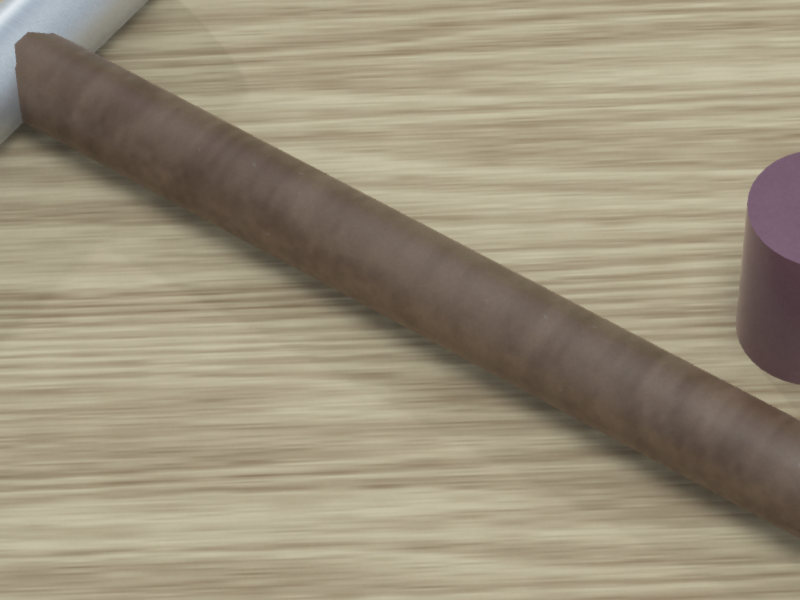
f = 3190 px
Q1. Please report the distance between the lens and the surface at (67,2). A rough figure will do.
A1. About 839 mm.

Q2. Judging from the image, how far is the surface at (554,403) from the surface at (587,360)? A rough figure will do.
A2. About 16 mm.

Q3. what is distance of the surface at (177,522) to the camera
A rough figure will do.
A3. About 764 mm.

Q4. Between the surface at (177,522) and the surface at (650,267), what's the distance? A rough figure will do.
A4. About 140 mm.

